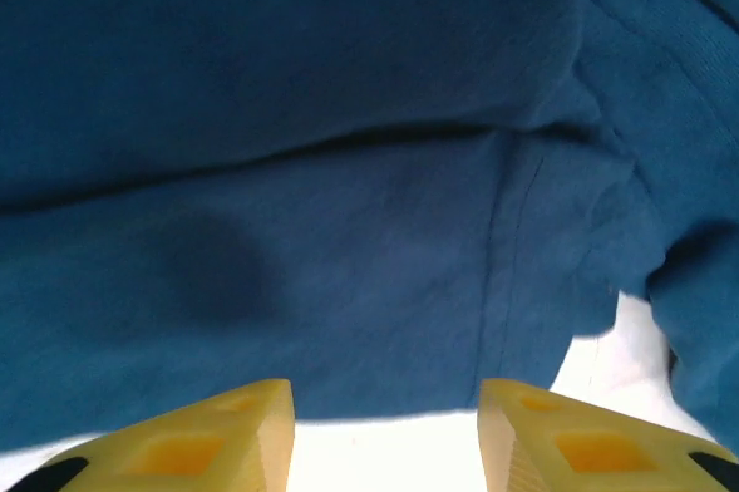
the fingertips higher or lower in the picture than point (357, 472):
higher
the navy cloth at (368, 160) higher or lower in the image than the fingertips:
higher
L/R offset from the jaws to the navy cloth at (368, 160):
0.4 centimeters to the left
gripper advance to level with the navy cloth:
3.3 centimeters
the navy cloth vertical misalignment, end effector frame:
3.7 centimeters up
